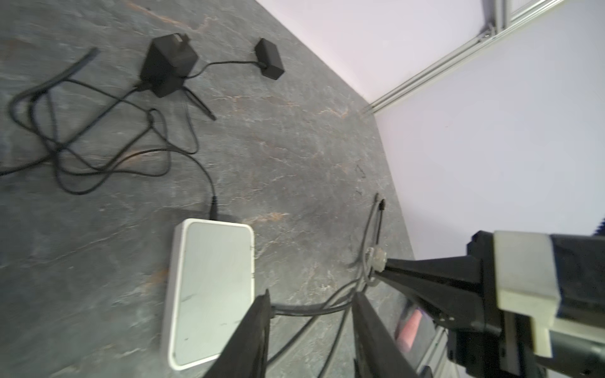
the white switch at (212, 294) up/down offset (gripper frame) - 3 in down
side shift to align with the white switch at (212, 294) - 3 in to the left
